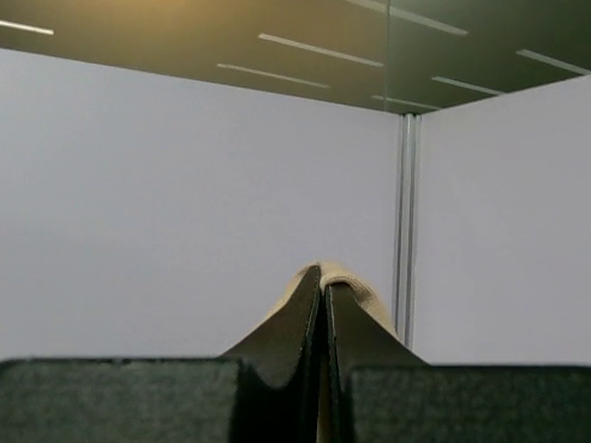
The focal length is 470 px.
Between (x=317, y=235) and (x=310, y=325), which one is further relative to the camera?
(x=317, y=235)

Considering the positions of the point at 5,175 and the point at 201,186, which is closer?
the point at 5,175

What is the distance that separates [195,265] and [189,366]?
0.685 m

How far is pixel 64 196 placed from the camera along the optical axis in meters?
0.642

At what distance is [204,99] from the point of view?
2.437 ft

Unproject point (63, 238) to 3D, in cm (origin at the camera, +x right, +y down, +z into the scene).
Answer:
(-30.3, 2.2, 63.4)

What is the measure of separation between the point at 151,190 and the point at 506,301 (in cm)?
55.5

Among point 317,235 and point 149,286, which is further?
point 317,235

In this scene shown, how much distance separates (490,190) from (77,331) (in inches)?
25.39

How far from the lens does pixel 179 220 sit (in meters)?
0.702

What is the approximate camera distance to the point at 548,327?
2.075 feet

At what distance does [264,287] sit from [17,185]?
364mm

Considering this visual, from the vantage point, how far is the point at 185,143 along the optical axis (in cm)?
72.3

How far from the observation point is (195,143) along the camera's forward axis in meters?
0.728

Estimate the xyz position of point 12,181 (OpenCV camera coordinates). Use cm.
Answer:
(-36.0, -5.1, 62.1)

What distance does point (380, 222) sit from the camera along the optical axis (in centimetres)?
85.8

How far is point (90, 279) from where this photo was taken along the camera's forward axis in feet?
2.102

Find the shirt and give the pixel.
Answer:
(368, 297)
